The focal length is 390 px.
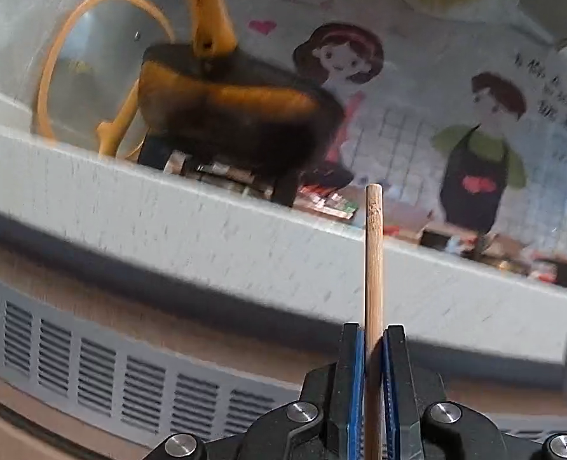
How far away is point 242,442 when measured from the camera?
0.074 metres

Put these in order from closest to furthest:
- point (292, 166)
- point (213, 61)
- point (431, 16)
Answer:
1. point (213, 61)
2. point (292, 166)
3. point (431, 16)

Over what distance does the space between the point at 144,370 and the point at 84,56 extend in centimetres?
55.0

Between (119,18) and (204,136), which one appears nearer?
(204,136)

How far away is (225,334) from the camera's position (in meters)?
0.247

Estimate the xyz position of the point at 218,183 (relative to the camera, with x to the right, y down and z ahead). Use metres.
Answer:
(-0.086, -0.061, 0.507)

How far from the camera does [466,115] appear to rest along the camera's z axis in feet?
2.682

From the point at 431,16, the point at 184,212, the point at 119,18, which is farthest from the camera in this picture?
the point at 431,16

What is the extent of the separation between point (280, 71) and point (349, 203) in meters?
0.457

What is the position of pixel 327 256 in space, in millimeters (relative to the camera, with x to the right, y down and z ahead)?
(25, 15, 221)

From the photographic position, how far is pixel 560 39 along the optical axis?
0.759m

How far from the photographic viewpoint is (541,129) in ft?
2.682

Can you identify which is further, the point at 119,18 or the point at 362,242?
the point at 119,18

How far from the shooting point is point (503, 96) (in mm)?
816

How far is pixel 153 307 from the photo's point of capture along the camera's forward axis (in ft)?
0.811

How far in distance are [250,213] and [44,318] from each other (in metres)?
0.179

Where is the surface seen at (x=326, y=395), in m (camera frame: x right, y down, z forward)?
(0.009, 0.040, 0.089)

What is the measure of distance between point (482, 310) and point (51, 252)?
29.8cm

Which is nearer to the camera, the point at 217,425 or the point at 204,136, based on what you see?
the point at 217,425

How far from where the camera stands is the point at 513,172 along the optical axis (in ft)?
2.688

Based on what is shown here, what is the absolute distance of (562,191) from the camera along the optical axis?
820mm

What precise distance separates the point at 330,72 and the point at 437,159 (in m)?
0.311

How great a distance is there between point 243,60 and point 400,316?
0.307 meters
